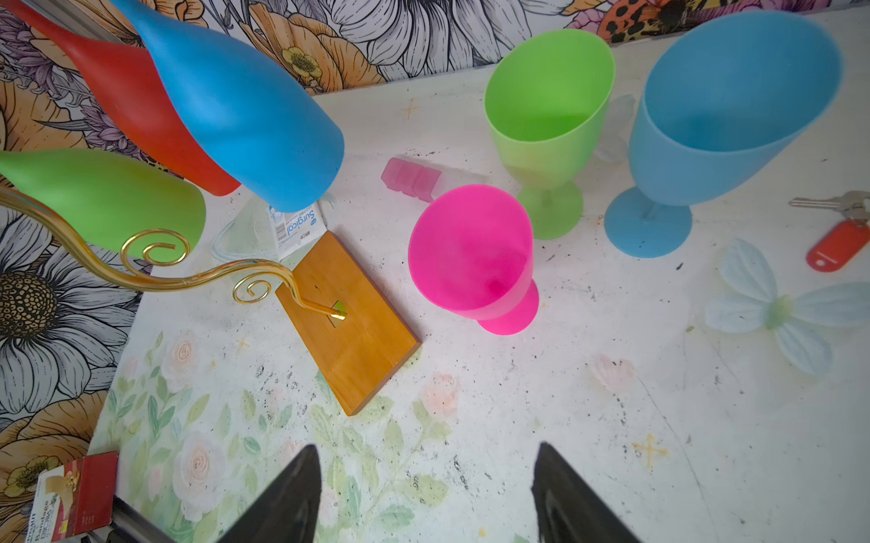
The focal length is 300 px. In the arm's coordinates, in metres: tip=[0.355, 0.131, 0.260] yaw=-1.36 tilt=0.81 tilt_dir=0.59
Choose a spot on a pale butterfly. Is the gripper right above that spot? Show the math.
Pale butterfly: at (738, 317)
Spot straight below the gripper: (516, 401)
Error right in the image ~ 0.196 m
Error up in the image ~ 0.072 m
Image right, in the arm's axes = (cos(yaw), sin(yaw)) = (cos(-1.36), sin(-1.36)) = (0.209, -0.978)
Image up, in the arm's axes = (-sin(yaw), cos(yaw)) = (0.978, 0.209)
Move = error right * image right + error up * image up = 0.196 * (0.209, -0.978) + 0.072 * (0.978, 0.209) = (0.111, -0.177) m
Target = tip + move = (0.355, 0.131) + (0.111, -0.177) = (0.466, -0.046) m
Distance to move = sqrt(0.111**2 + (-0.177)**2) = 0.209 m
Lined up (within 0.02 m)? 0.209 >= 0.02, so no
